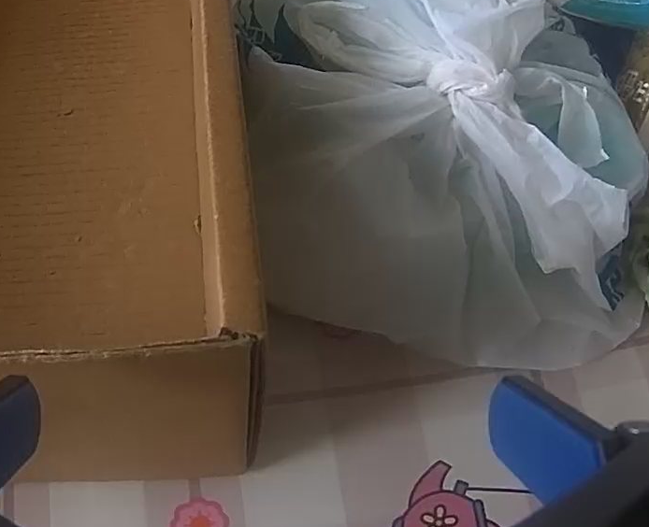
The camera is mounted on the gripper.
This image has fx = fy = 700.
1. How far does the camera sit from the point at x=325, y=509?
Roughly 9.9 in.
2. How far are the point at x=369, y=98 and the point at x=6, y=432 from each other?
Estimated: 7.2 in.
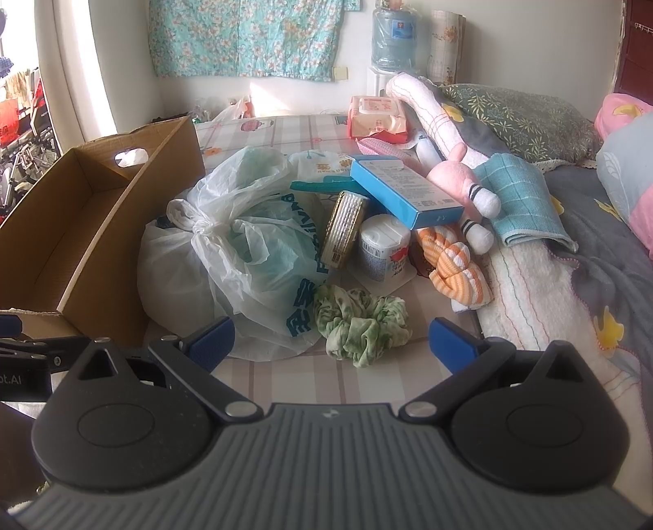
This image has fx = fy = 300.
3. How far does the camera sit from the point at x=421, y=26?
Roughly 56.5 in.
4. How far are the point at x=233, y=148 and the point at x=243, y=68 from each other?
Estimated: 69.7 in.
